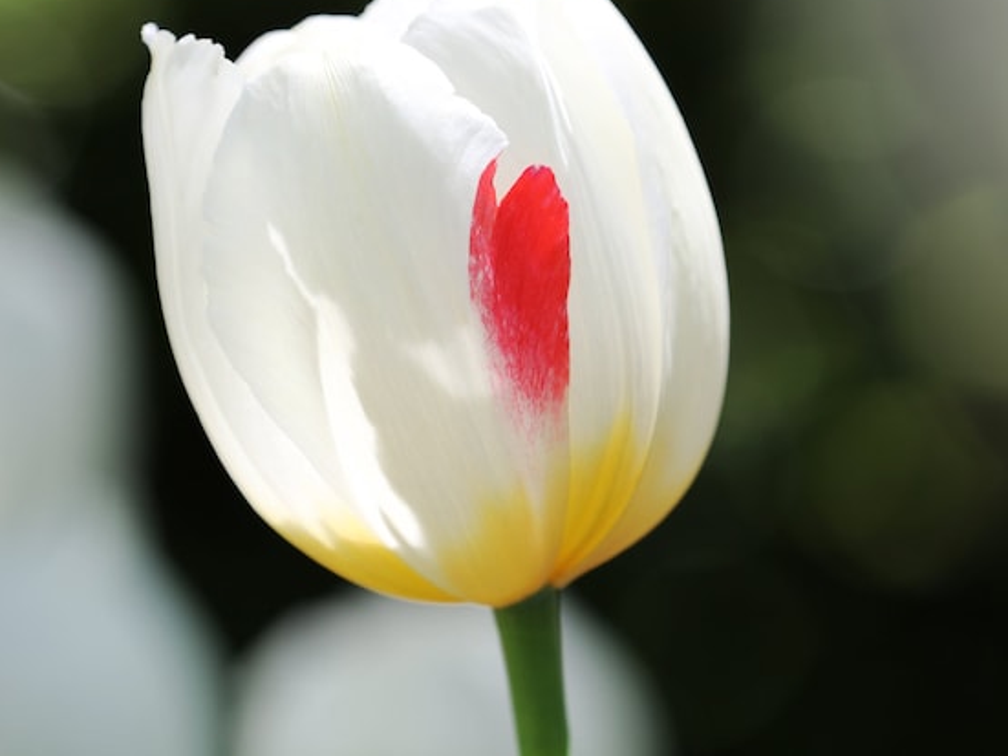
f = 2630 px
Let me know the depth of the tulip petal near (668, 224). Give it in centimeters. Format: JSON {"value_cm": 24.6}
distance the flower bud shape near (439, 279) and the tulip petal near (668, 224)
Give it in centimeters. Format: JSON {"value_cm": 2.4}
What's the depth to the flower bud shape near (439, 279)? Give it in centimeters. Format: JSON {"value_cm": 23.6}
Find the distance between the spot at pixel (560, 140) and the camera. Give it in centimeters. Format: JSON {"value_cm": 24.2}
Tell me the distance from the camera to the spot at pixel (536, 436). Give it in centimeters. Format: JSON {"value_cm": 24.0}
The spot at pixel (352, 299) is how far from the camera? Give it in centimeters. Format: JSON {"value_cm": 23.6}
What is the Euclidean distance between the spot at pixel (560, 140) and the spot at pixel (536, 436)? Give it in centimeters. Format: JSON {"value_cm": 2.7}
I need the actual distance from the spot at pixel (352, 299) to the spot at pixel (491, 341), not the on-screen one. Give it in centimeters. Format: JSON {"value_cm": 1.3}
